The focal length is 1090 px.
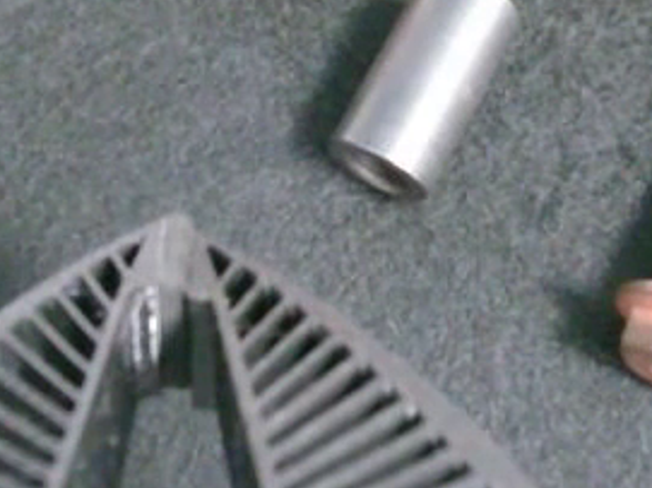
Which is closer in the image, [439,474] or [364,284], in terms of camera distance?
[439,474]

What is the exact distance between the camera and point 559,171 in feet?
0.570

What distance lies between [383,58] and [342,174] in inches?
0.78

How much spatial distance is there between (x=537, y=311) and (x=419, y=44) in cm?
4.4

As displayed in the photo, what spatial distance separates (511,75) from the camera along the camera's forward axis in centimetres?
17.8

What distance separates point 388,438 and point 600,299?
78mm

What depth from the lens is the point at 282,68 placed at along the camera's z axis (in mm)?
179

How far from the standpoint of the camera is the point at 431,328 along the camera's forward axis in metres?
0.168

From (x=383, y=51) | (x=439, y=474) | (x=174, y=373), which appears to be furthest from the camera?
(x=383, y=51)

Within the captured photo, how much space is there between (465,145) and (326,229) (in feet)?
0.086

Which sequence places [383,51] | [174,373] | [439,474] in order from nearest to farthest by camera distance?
[439,474] < [174,373] < [383,51]

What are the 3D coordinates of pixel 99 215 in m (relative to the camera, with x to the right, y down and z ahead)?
(-0.036, -0.004, 0.172)

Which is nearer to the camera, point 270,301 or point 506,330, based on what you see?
point 270,301

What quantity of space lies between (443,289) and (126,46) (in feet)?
0.216

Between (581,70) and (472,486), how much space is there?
0.334 feet

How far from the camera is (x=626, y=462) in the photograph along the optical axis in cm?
16.3

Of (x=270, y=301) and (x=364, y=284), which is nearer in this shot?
(x=270, y=301)

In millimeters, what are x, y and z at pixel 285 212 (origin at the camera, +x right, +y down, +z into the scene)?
(-6, -5, 172)

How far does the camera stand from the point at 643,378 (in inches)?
6.52

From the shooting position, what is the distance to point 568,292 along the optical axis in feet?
0.554

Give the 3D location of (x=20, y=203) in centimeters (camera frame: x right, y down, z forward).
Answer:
(-4.9, -0.6, 17.3)

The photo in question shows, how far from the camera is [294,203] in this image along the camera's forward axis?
173 millimetres

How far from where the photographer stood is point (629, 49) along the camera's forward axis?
0.179 m
